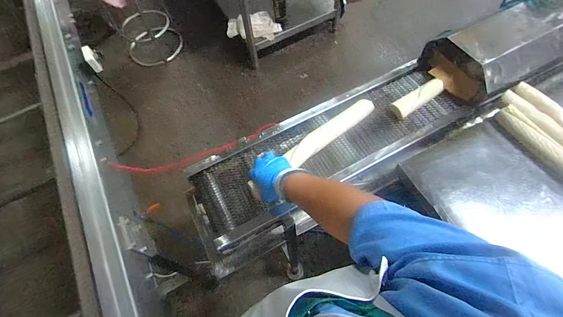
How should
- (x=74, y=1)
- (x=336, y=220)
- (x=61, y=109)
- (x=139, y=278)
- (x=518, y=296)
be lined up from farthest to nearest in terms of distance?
(x=74, y=1) → (x=61, y=109) → (x=139, y=278) → (x=336, y=220) → (x=518, y=296)

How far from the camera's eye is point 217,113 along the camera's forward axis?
1.920 m

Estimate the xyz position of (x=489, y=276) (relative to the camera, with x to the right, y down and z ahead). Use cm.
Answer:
(14.3, 8.1, 20.7)

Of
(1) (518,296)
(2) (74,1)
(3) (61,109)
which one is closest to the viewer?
(1) (518,296)

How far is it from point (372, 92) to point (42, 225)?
1.278m

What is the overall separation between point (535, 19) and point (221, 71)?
1.675 m

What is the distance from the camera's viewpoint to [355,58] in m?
1.985

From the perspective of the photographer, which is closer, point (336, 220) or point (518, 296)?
point (518, 296)

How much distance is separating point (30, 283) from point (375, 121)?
127.6 cm

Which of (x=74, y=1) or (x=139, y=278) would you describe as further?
(x=74, y=1)

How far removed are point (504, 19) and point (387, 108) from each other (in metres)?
0.433

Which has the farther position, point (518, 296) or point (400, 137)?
point (400, 137)

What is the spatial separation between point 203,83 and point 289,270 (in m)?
1.352

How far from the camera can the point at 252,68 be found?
192.7 centimetres

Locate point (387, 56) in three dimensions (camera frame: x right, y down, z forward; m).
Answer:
(0.676, -0.649, 1.911)

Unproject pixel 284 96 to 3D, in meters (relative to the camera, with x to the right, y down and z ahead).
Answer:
(0.021, -0.403, 1.945)

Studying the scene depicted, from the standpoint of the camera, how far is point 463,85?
757 mm

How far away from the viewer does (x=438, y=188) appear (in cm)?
67.2

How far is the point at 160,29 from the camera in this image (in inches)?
79.19

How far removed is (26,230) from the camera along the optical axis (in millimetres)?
1099

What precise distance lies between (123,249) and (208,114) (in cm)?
135.5

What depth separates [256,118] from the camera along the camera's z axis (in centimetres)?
194.3

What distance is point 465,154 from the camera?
71.5 cm
